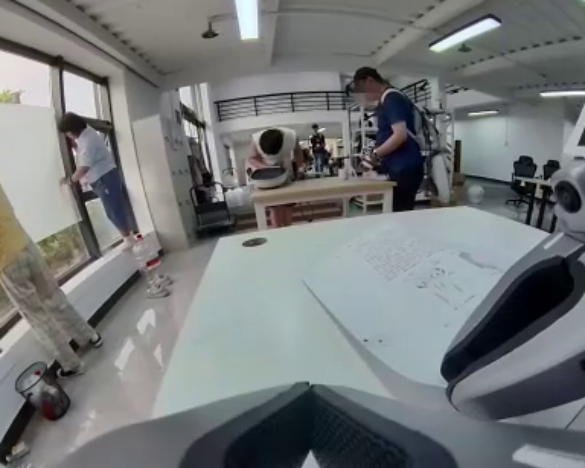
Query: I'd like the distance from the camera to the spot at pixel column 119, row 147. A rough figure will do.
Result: 2.6 metres.
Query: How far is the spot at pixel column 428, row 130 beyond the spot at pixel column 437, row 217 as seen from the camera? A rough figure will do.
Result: 0.9 metres.
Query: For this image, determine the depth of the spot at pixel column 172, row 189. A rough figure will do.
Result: 2.9 metres.
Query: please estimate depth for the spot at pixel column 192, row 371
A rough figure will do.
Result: 0.2 metres.
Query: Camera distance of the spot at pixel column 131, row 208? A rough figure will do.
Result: 2.9 metres.
